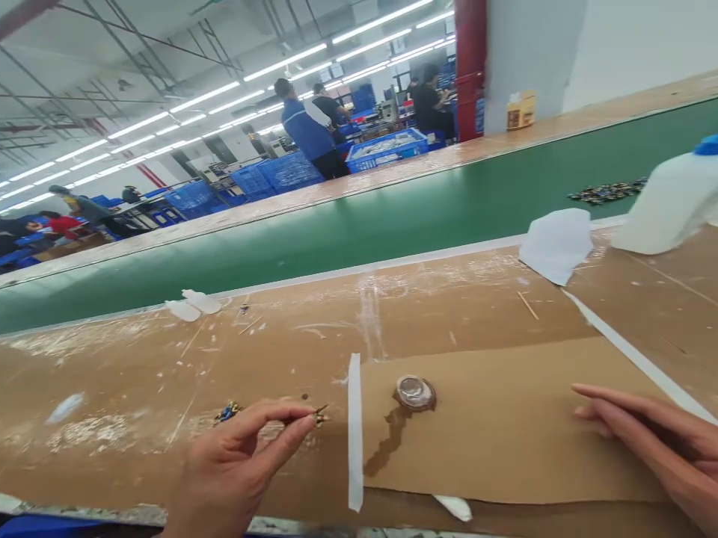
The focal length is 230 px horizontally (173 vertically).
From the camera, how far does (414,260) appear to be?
0.480 metres

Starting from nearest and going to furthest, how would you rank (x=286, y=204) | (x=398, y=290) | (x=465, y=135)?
(x=398, y=290)
(x=286, y=204)
(x=465, y=135)

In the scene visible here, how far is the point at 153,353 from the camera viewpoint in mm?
463

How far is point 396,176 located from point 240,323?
0.948 meters

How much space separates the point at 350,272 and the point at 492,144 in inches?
41.38

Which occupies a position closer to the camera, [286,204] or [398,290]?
[398,290]

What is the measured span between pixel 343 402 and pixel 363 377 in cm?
4.2

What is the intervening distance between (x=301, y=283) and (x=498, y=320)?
37.6 cm

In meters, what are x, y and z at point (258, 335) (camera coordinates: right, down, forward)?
(-0.182, 0.158, 0.420)

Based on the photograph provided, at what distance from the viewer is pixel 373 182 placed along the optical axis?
0.999 m

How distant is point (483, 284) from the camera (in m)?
0.381

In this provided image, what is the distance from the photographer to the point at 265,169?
3092 mm

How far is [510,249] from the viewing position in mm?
424

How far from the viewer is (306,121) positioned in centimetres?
221.1

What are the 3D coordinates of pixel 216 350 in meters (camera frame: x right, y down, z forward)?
(-0.261, 0.196, 0.420)

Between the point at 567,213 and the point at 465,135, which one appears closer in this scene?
the point at 567,213

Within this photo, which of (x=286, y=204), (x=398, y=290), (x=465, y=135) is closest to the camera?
(x=398, y=290)

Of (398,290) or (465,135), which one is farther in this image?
(465,135)

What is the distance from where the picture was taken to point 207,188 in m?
4.148

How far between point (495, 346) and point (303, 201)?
3.640ft

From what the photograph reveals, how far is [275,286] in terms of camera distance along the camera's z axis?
1.755 feet

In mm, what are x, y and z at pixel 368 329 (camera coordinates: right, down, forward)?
(14, 123, 366)

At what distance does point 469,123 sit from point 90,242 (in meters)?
8.051
